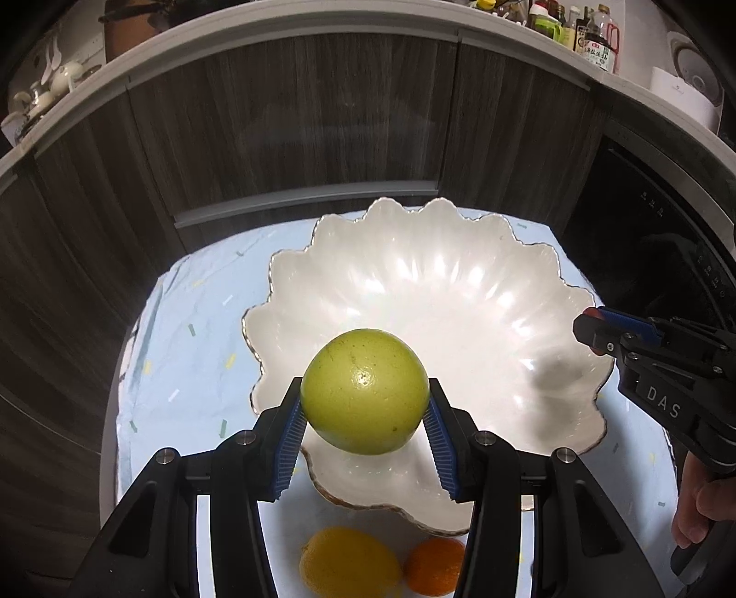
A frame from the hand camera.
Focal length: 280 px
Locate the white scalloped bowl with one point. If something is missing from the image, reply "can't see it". (460, 294)
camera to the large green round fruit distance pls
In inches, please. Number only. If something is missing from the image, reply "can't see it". 3.3
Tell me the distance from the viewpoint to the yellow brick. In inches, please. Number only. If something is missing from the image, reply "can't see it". can't see it
